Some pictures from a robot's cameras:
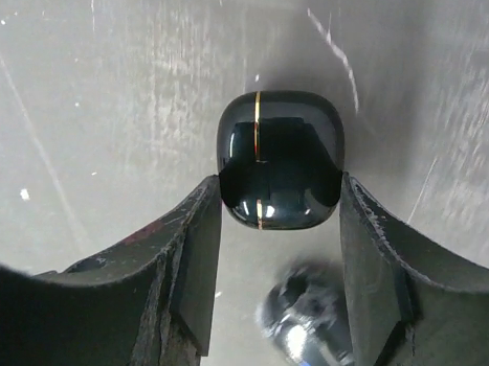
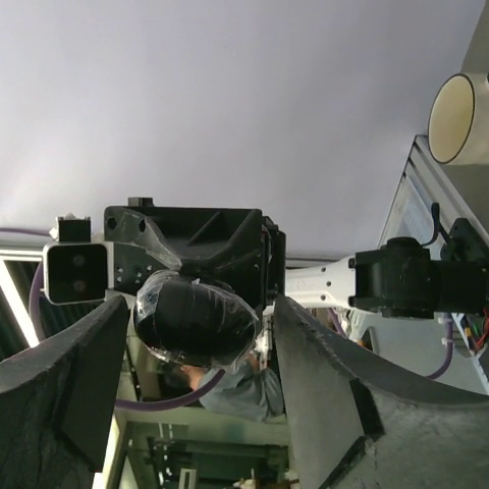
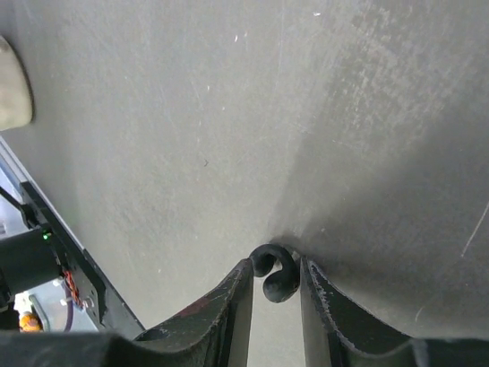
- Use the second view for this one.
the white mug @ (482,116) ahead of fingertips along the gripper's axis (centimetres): 24.4
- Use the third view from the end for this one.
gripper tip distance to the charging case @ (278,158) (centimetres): 1.2
